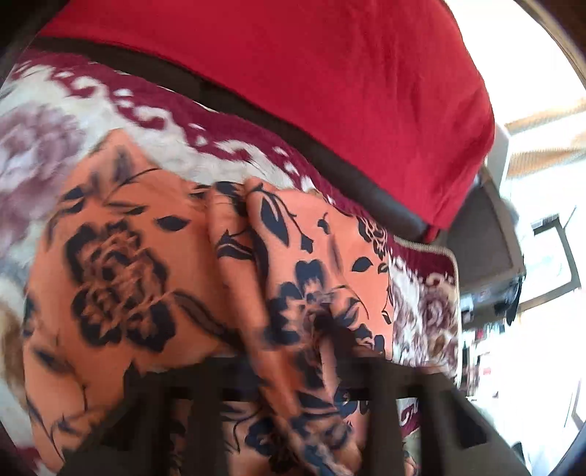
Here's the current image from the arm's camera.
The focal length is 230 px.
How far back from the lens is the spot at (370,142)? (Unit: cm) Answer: ~35.6 cm
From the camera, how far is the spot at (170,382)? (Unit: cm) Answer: ~6.1 cm
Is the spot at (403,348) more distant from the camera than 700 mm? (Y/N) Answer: N
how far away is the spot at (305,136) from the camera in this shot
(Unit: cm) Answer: ~31.8 cm
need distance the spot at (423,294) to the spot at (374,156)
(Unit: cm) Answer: ~42.5 cm
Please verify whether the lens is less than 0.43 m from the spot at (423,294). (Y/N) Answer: N
